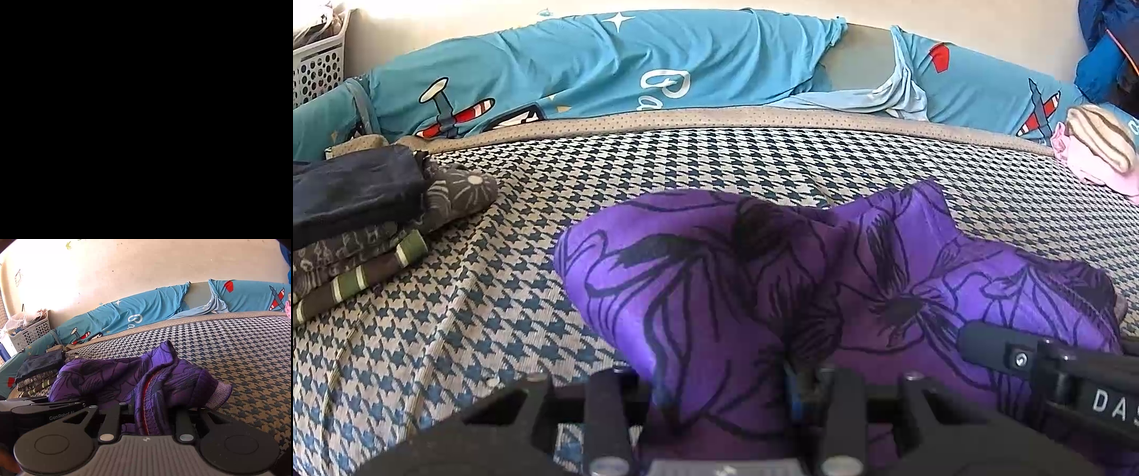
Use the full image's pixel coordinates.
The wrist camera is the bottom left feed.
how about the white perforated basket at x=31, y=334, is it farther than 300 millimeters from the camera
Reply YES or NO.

YES.

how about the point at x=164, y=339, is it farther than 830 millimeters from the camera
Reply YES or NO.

NO.

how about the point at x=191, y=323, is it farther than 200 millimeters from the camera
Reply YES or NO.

YES.

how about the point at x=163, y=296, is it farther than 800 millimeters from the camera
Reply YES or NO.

NO.

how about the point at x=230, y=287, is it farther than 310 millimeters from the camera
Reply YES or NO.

YES.

